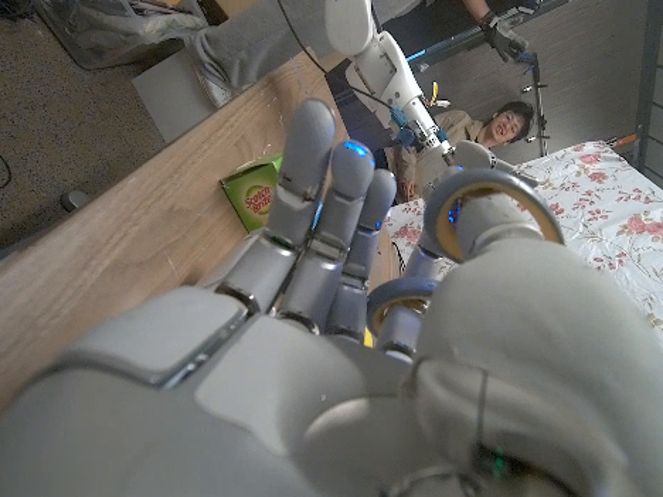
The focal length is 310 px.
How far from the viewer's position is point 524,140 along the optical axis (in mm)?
1883

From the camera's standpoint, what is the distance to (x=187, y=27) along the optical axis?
1.320m

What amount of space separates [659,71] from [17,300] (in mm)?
2693

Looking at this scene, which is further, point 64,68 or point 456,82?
point 456,82

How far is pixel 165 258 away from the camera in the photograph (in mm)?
240

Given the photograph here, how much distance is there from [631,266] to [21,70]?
1790 millimetres

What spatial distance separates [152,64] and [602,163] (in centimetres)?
178.9

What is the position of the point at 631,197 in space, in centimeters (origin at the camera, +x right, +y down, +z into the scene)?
(93.7, -14.9, 86.8)

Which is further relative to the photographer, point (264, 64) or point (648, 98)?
point (648, 98)

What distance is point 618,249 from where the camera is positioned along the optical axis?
78.0 cm

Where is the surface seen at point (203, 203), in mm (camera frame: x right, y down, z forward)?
(-108, -36, 294)

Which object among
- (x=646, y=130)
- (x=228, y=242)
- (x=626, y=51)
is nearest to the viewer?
(x=228, y=242)

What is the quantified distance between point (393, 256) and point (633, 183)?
31.96 inches

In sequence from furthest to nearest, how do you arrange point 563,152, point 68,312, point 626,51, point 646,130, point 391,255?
point 646,130
point 626,51
point 563,152
point 391,255
point 68,312

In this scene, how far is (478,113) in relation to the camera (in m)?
1.898

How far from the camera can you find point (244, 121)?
1.301 ft

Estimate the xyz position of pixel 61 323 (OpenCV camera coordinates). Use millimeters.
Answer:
(-131, 35, 175)

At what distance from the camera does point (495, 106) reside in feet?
6.128

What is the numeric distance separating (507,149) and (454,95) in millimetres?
472

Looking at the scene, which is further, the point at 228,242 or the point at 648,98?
the point at 648,98

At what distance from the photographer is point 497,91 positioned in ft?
5.974

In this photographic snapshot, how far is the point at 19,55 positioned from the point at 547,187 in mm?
1708

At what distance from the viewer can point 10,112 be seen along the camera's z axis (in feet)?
3.337
